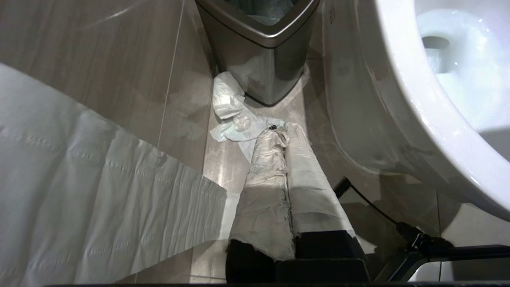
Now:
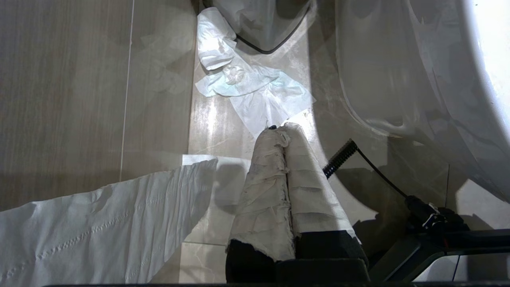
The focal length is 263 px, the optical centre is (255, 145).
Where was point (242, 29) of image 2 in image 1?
[249, 88]
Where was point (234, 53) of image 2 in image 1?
[243, 106]
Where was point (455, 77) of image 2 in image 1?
[394, 100]
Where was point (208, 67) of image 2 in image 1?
[221, 117]
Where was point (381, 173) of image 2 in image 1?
[376, 207]
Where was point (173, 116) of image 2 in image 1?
[191, 153]
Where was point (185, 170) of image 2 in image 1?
[204, 181]
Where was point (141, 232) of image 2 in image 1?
[175, 206]
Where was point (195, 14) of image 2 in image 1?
[212, 77]
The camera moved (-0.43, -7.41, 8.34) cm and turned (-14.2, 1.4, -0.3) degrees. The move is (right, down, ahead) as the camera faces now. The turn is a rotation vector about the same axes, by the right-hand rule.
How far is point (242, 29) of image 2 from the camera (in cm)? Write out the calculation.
In image 1: (249, 88)
Lens distortion: small
With the camera's turn undone = (249, 88) rotated by (14.2, -1.4, 0.3) degrees = (242, 14)
Parallax in y = 14 − 29 = -15 px
Pixels from centre = 14 − 145 = -131 px
Depth = (focal length × move down − pixels from centre × move ahead) ÷ parallax = (263 × (-7.41) − (-131) × 8.34) ÷ (-15) = (-1948.83 − (-1092.54)) ÷ (-15) = -856.29 ÷ (-15) = 57.1 cm
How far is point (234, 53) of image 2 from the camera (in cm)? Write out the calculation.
In image 1: (243, 106)
Lens distortion: small
With the camera's turn undone = (243, 106) rotated by (14.2, -1.4, 0.3) degrees = (236, 35)
Parallax in y = 35 − 53 = -18 px
Pixels from centre = 35 − 145 = -110 px
Depth = (focal length × move down − pixels from centre × move ahead) ÷ parallax = (263 × (-7.41) − (-110) × 8.34) ÷ (-18) = (-1948.83 − (-917.4)) ÷ (-18) = -1031.43 ÷ (-18) = 57.3 cm
